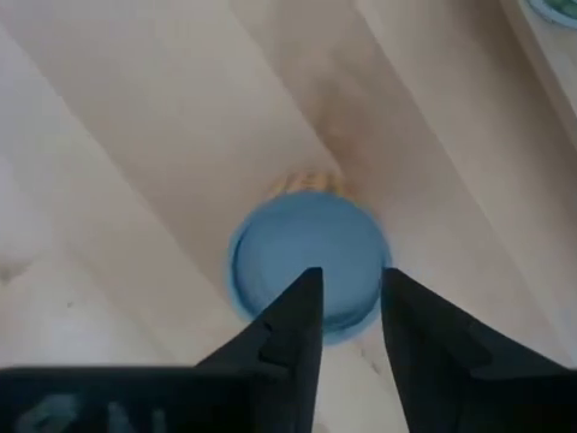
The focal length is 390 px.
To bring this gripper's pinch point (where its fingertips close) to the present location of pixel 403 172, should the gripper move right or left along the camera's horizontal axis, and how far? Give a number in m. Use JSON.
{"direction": "right", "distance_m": 0.038}

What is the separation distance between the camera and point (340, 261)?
0.511 ft

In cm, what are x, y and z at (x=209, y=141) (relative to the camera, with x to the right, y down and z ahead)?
(-3.9, -3.7, 19.7)

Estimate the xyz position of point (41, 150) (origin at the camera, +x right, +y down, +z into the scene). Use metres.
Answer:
(-0.126, -0.034, 0.209)

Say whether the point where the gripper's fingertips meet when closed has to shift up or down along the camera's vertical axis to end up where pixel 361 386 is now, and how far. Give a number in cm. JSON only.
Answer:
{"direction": "down", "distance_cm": 8.1}

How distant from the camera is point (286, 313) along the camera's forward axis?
73 millimetres

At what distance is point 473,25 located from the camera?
6.67 inches

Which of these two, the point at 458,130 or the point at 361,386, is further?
the point at 361,386

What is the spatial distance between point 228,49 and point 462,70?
0.110 m

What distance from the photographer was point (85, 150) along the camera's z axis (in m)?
0.206

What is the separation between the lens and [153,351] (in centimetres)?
23.2

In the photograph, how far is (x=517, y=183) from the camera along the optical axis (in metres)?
0.184

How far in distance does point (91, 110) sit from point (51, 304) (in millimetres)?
114

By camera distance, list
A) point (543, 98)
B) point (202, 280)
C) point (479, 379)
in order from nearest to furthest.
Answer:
1. point (479, 379)
2. point (543, 98)
3. point (202, 280)

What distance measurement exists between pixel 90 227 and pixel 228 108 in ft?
0.326

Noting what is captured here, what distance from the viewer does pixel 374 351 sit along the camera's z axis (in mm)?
216

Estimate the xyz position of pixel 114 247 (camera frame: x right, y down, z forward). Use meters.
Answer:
(-0.093, 0.016, 0.218)

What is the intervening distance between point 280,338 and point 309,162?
139mm

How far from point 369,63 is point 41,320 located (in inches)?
9.04

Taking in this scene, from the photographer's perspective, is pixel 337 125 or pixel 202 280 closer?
pixel 337 125

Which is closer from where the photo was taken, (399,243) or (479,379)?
(479,379)

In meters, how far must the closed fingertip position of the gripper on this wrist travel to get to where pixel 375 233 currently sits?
0.049

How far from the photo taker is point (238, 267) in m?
0.157

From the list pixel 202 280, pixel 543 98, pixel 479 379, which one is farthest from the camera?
pixel 202 280

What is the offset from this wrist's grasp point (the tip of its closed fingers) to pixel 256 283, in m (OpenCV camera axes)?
(-0.032, 0.009, 0.051)

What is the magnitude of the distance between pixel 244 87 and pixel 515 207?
0.482 feet

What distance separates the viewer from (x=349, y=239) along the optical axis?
0.153 m
